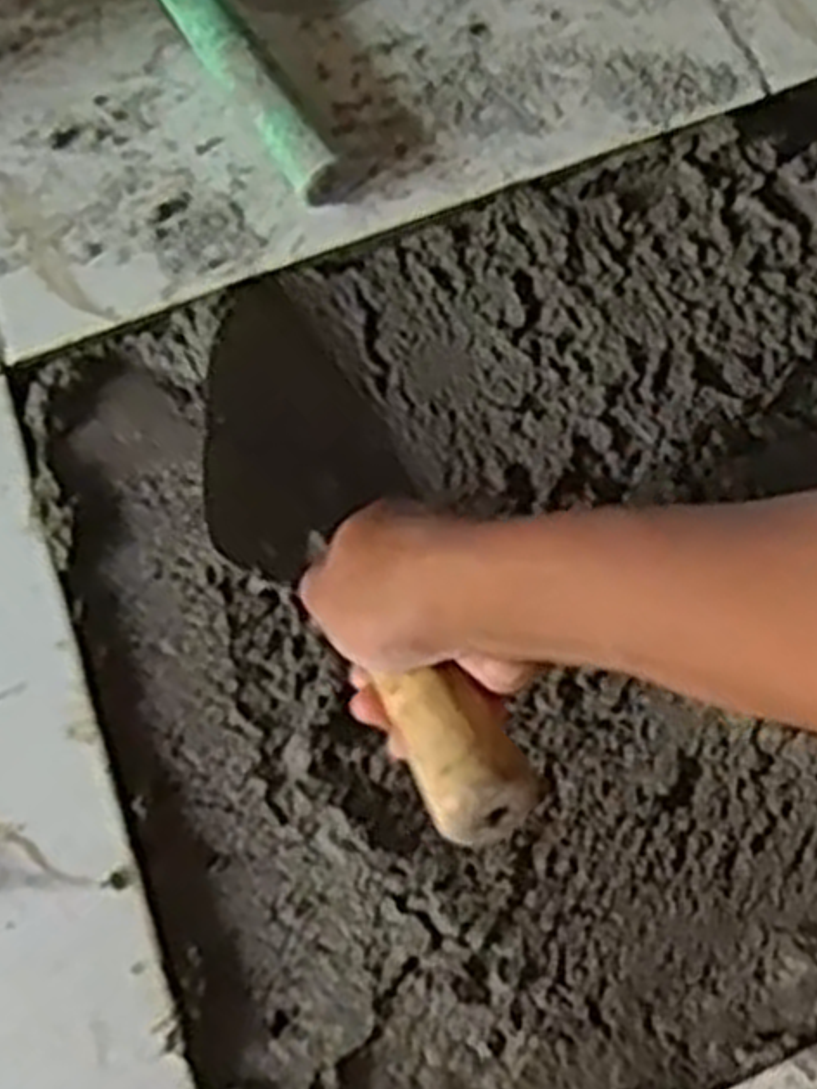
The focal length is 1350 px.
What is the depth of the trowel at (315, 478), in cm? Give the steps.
Edges: (231, 294), (487, 848)
Real span ≈ 24.8 cm
Apparent span = sqrt((487 - 231)^2 + (848 - 294)^2) = 610 px
Depth = focal length * real span / apparent span = 1350 * 24.8 / 610 = 54.9 cm
